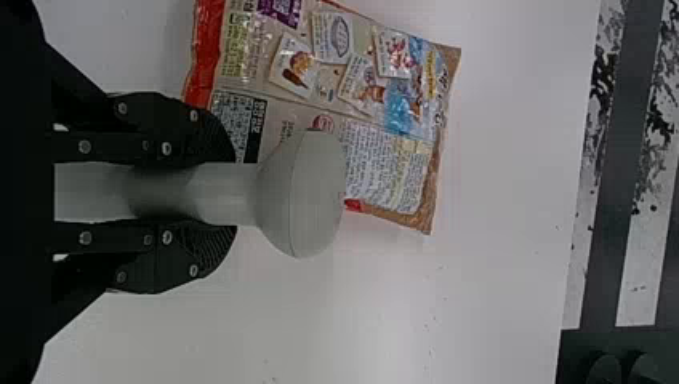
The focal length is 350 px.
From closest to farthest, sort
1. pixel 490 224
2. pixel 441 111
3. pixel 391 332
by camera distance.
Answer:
pixel 441 111
pixel 391 332
pixel 490 224

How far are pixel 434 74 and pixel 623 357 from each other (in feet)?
7.969

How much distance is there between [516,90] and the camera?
393 millimetres

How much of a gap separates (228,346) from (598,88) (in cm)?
203.0

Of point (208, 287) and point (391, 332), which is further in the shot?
point (391, 332)

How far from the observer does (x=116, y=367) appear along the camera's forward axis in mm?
241

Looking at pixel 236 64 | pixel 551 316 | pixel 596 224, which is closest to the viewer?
pixel 236 64

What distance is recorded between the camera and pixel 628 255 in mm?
1879

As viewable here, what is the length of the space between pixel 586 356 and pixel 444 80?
82.67 inches

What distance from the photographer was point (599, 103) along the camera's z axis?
5.545ft

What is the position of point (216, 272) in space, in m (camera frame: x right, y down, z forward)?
(-0.098, 0.063, 0.266)

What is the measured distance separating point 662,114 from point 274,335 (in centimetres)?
253.2

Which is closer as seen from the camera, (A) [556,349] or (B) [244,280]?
(B) [244,280]

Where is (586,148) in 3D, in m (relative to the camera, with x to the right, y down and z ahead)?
(1.172, -0.206, 1.671)

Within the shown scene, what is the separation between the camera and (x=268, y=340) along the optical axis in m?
0.286

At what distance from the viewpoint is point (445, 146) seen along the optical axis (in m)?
0.355

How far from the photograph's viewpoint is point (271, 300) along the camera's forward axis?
0.937 feet

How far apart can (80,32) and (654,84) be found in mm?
2538

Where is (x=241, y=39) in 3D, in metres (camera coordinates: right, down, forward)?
(-0.066, -0.096, 0.219)

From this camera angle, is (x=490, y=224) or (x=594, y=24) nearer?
(x=490, y=224)

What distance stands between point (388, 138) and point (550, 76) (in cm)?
27.8

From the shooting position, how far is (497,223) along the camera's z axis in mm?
390

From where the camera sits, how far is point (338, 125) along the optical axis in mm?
245
